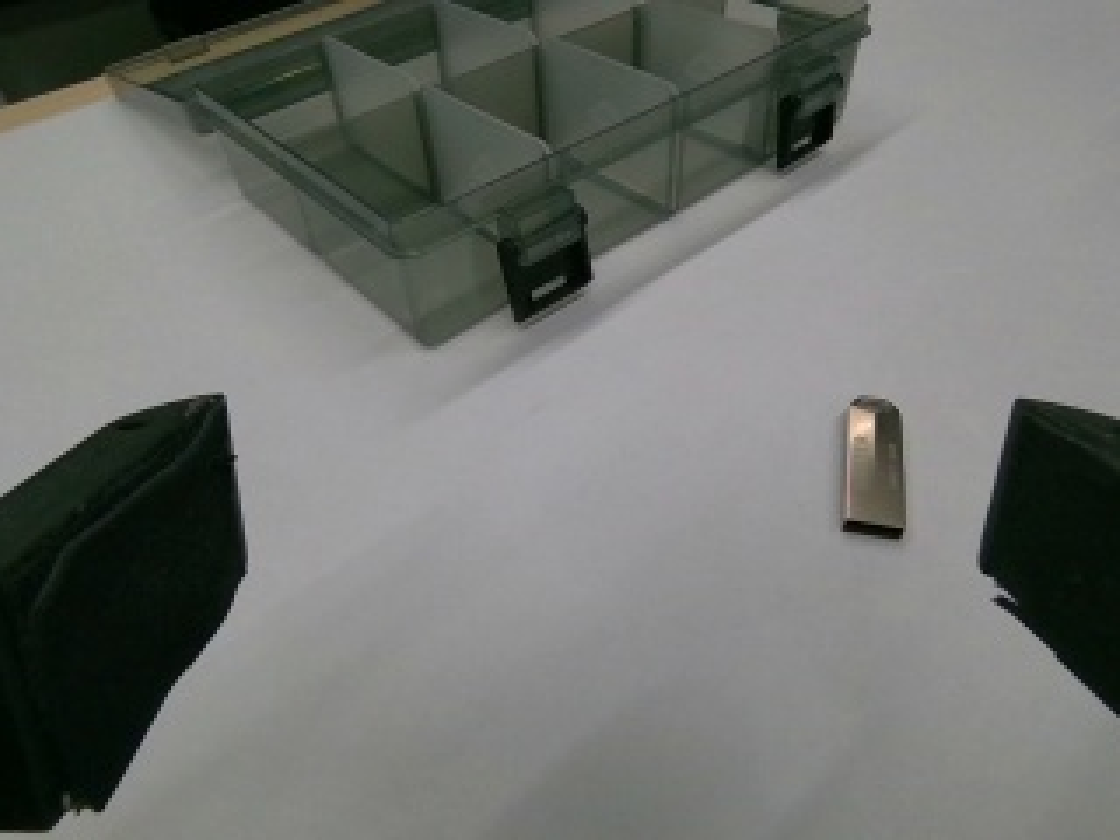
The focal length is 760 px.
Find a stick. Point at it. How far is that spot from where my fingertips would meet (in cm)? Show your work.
Where the fingertips would meet: pixel (625, 470), depth ≈ 11.4 cm
Stick: pixel (876, 467), depth ≈ 17.0 cm
Forward = object depth - fingertip depth = 17.0 - 11.4 = 5.6 cm
Right of the fingertips ≈ 6.1 cm
Down from the fingertips ≈ 0.3 cm
Straight-line distance = sqrt(forward^2 + right^2 + down^2) = sqrt(5.6^2 + 6.1^2 + 0.3^2) = 8.3 cm
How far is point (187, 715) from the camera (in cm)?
14.0
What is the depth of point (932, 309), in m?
0.210
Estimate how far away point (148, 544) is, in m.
0.071
